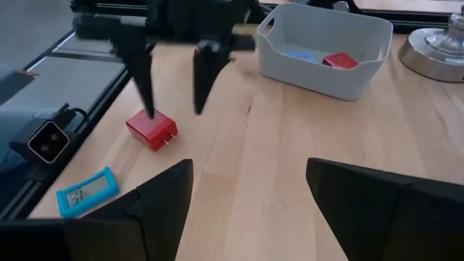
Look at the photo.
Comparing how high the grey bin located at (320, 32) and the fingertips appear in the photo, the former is higher.
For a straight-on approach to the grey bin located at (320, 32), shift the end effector 16 cm right and 7 cm up.
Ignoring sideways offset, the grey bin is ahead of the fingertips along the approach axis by 39 cm.
